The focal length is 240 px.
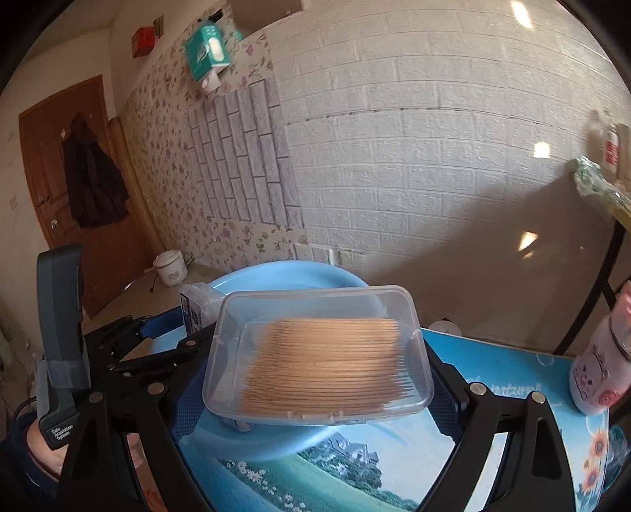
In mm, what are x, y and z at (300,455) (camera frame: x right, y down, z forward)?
(-16, 186, 189)

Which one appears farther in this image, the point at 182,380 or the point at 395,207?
the point at 395,207

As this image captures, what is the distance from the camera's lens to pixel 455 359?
0.829 ft

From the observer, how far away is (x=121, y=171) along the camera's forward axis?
140.8 cm

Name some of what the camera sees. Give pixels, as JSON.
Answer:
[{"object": "clear toothpick box", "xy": [323, 351]}]

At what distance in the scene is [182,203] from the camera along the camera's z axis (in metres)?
1.31

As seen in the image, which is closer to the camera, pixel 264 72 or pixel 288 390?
pixel 288 390

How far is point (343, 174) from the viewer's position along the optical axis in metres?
0.71

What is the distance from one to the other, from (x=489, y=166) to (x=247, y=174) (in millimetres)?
868

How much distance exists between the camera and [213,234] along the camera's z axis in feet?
4.28

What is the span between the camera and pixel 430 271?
73.7cm

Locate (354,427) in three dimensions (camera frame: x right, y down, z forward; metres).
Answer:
(0.040, 0.163, 0.211)

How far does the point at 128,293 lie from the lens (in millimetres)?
1645

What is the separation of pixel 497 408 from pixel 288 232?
3.169 feet

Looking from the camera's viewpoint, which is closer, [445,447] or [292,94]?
[445,447]

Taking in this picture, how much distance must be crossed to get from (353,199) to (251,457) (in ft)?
2.41

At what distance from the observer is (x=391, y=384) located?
0.09m

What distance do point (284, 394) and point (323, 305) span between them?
1.83 inches
